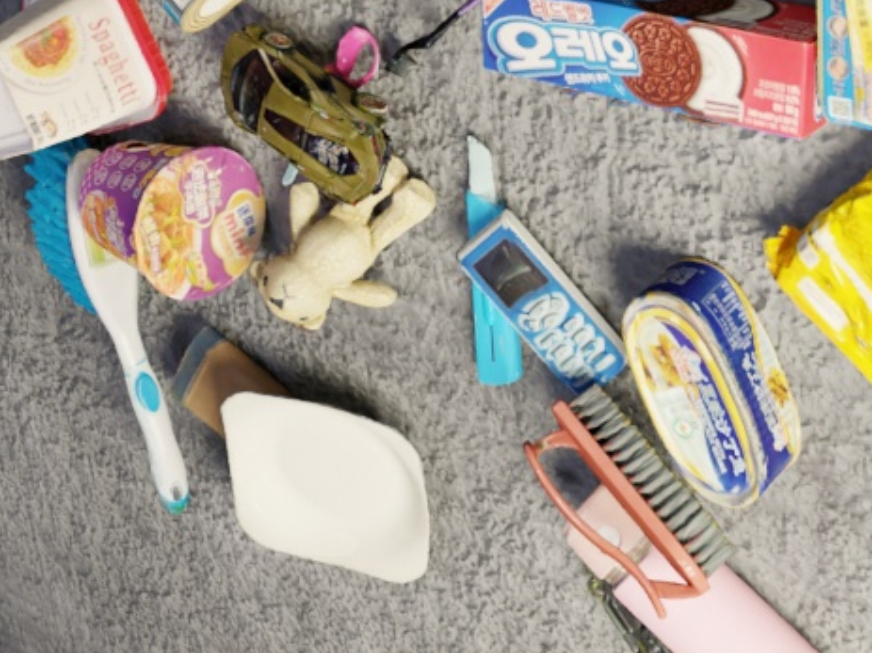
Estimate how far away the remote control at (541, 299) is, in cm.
109.8
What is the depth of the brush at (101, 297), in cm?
134.7
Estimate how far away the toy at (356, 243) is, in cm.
116.5
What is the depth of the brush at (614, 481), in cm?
107.3
